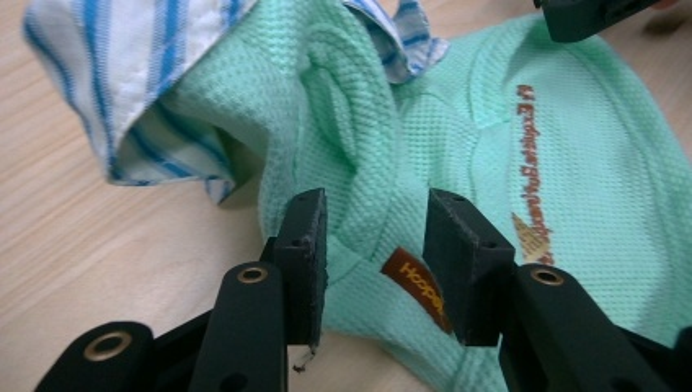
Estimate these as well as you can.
### Farther one, the orange tag near 415,286 or the garment near 490,164?
garment

### which one closer to camera, the surface at 341,307 or the surface at 413,48?
surface at 341,307

### Find the distance between the surface at 648,250 and the camera. (in cm) No need to be exact.
14

### From where this photo was taken, how far away is the surface at 665,236 in cm? No need to be exact.
14

### Estimate the true distance between the garment near 490,164 and the orange tag near 415,286. (in cm) No need to be exact.
7

### quick q: the surface at 299,263 farther from cam than the surface at 567,120? Return a boolean.
False

### Tell me the distance between the camera and the surface at 291,299. (in cm) No need to be exact.
7

